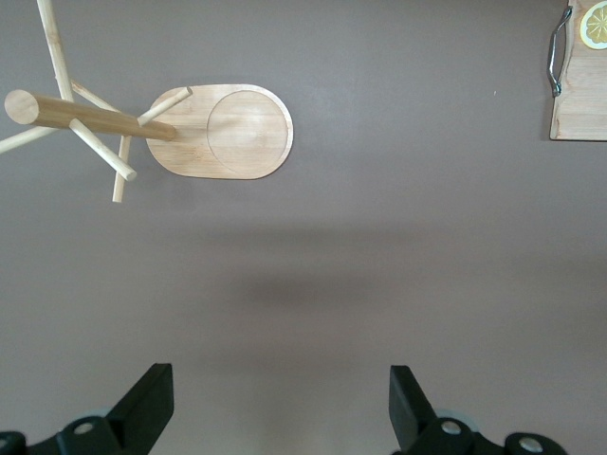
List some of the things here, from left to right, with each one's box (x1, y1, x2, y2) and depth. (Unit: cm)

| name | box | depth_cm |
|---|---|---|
| wooden mug tree | [0, 0, 293, 202] | 53.5 |
| wooden serving tray | [147, 84, 293, 179] | 53.5 |
| wooden serving tray | [550, 0, 607, 140] | 51.7 |

